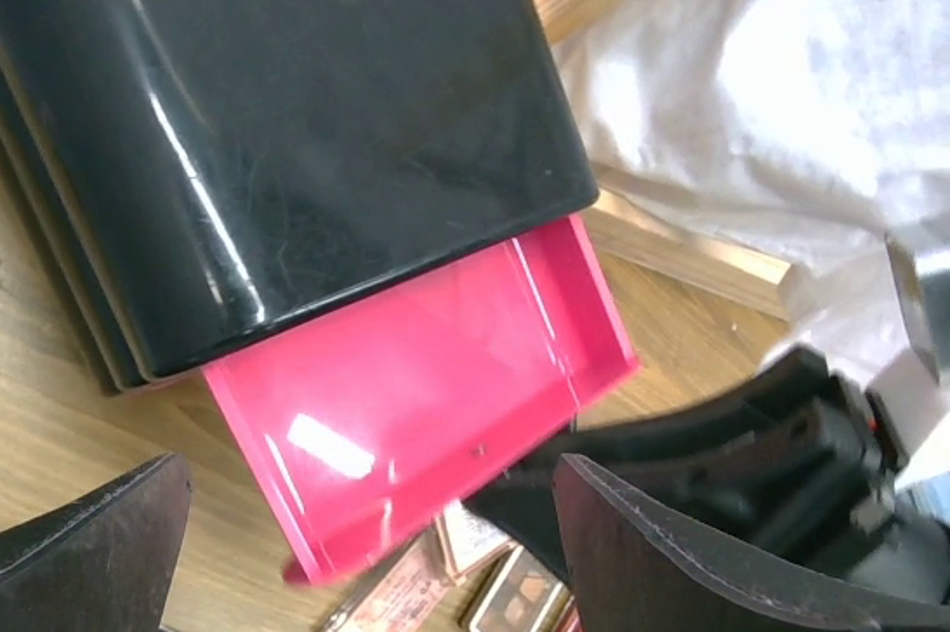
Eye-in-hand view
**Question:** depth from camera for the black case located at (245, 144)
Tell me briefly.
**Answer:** Around 194 mm.

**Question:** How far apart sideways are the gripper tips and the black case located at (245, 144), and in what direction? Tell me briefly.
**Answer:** 37 mm left, approximately.

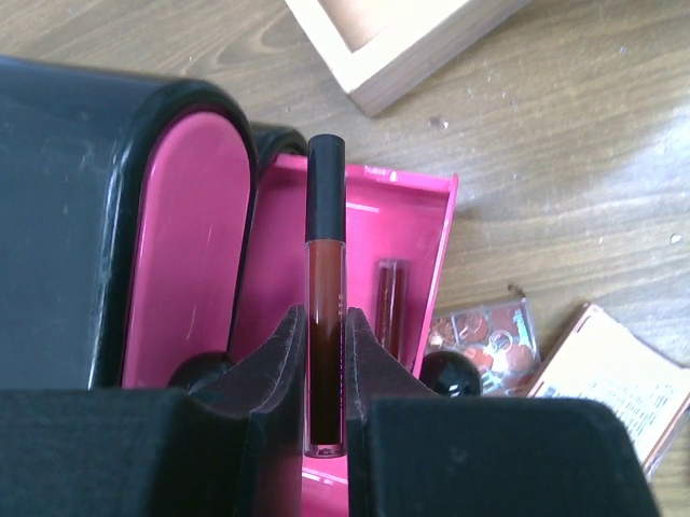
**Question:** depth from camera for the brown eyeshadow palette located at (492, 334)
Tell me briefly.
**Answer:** Around 249 mm.

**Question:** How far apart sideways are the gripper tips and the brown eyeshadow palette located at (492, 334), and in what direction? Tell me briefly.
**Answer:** 92 mm right, approximately.

